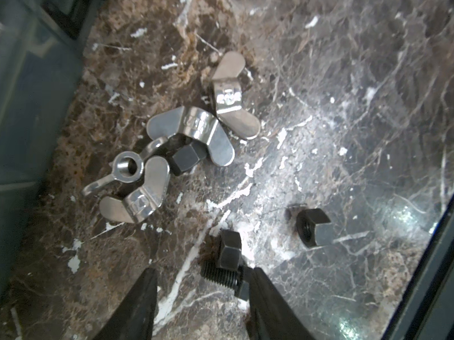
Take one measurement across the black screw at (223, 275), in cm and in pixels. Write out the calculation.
Actual size ≈ 2.3 cm
Edge pixels: (201, 267), (237, 281)
Size in the image = √((237 - 201)² + (281 - 267)²) = 39 px
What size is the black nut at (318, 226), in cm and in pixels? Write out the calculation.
Actual size ≈ 2.1 cm
Edge pixels: (298, 232), (331, 223)
Size in the image = √((331 - 298)² + (232 - 223)²) = 34 px
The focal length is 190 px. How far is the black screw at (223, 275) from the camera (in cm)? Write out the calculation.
Distance from the camera = focal length × actual size / size in the image = 190 × 2.3 / 39 = 11.2 cm
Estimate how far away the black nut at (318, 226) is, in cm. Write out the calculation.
Distance from the camera = focal length × actual size / size in the image = 190 × 2.1 / 34 = 11.7 cm
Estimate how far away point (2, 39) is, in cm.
7.2
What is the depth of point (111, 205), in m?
0.119
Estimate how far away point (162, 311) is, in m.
0.131
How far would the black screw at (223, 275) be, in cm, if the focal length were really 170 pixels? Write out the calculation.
Distance from the camera = focal length × actual size / size in the image = 170 × 2.3 / 39 = 10.0 cm
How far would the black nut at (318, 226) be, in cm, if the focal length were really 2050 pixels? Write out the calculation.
Distance from the camera = focal length × actual size / size in the image = 2050 × 2.1 / 34 = 126.6 cm
